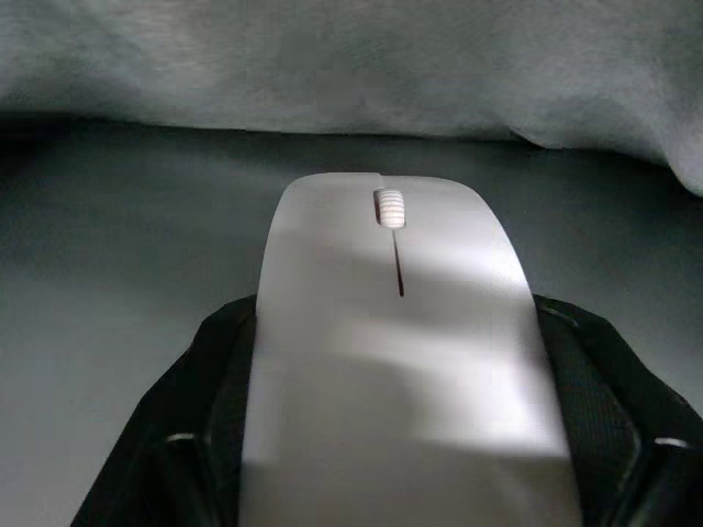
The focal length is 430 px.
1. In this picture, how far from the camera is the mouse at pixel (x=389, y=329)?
~8 cm
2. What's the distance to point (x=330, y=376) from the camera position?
~8 cm
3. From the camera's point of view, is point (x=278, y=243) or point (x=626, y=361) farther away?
Point (x=278, y=243)
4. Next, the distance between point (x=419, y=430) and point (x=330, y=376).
~2 cm
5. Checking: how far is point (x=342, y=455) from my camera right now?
~7 cm
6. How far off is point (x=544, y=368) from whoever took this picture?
~8 cm
